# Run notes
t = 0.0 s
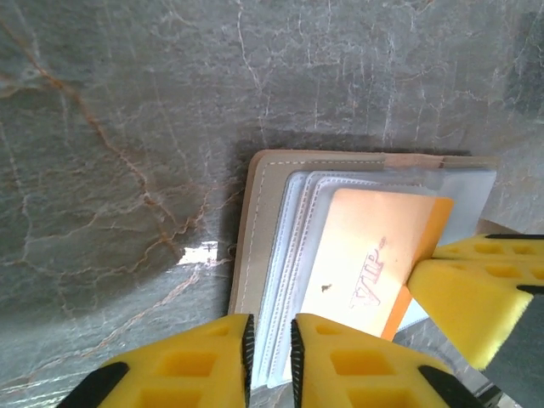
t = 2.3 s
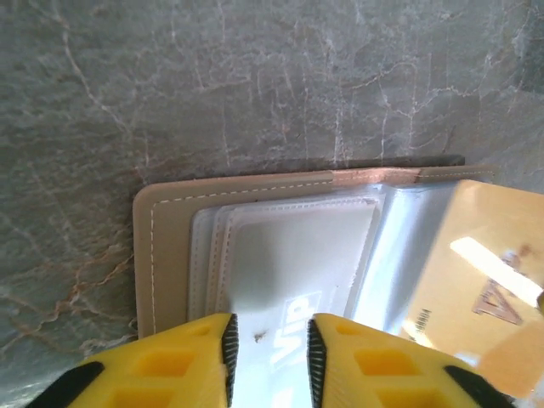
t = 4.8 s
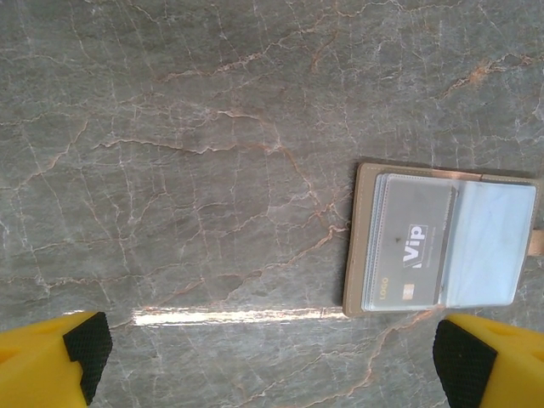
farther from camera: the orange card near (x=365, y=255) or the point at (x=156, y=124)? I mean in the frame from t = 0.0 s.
orange card near (x=365, y=255)
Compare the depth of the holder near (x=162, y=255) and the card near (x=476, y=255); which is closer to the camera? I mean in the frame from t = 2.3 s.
holder
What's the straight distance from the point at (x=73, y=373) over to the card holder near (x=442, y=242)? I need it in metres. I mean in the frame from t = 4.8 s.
0.231
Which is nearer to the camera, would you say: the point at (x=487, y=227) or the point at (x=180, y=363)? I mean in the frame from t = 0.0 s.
point at (x=180, y=363)
